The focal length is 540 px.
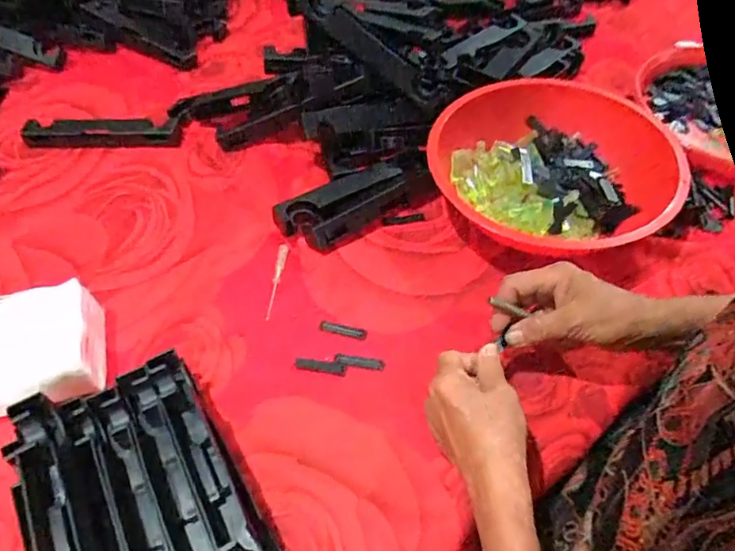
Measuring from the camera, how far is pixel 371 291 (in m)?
0.530

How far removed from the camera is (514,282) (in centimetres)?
44.0

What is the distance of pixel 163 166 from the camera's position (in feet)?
2.201

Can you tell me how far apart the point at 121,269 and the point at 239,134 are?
22.1 cm

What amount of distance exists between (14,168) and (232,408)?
1.545 ft

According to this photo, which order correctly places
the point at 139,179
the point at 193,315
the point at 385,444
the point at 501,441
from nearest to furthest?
the point at 501,441
the point at 385,444
the point at 193,315
the point at 139,179

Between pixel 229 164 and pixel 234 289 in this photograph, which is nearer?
pixel 234 289

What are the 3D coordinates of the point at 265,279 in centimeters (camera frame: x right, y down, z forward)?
(-10.4, 0.4, 55.4)

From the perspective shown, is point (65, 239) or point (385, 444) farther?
point (65, 239)

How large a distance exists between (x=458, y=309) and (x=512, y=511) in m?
0.215

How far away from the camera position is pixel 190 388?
0.449 meters

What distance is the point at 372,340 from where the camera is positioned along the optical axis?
49.8 cm

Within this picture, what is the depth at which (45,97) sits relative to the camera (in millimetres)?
802

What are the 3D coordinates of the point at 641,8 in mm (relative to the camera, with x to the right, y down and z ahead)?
(438, -428, 867)

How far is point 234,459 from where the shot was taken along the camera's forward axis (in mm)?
435

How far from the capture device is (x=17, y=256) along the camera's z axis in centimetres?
58.3

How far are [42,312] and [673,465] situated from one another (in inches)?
18.95

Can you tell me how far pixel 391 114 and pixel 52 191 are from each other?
0.418 meters

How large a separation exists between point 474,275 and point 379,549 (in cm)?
26.8

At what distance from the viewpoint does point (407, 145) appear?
0.637 metres

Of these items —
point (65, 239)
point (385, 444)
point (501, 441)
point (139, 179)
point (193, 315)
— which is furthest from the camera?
point (139, 179)

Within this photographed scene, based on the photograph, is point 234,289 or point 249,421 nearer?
point 249,421

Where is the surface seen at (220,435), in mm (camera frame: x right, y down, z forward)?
(-123, 134, 452)
